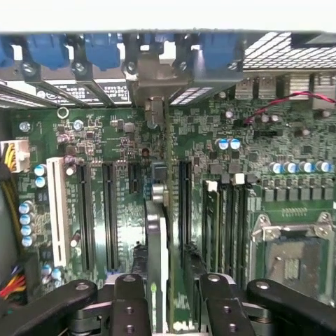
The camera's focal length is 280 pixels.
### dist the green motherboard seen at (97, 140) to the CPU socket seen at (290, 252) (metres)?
0.190 metres

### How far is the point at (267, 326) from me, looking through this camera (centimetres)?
9.3 centimetres

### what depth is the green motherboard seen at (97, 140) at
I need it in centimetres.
21.7 centimetres

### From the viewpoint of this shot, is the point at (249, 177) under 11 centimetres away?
no

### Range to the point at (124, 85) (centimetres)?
12.9 centimetres

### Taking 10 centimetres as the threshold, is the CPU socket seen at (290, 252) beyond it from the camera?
yes

